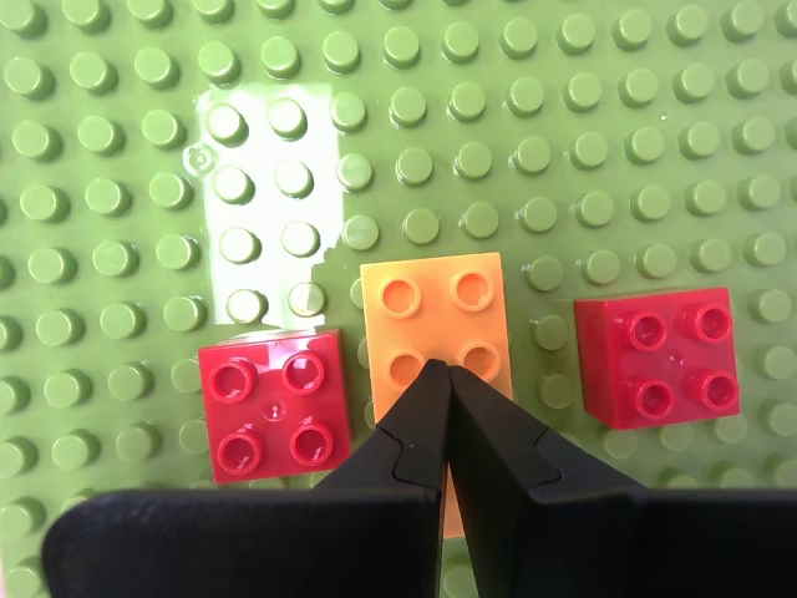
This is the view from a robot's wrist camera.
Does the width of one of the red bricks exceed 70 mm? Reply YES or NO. NO.
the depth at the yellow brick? 102 mm or so.
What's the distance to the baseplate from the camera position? 114 mm, roughly.
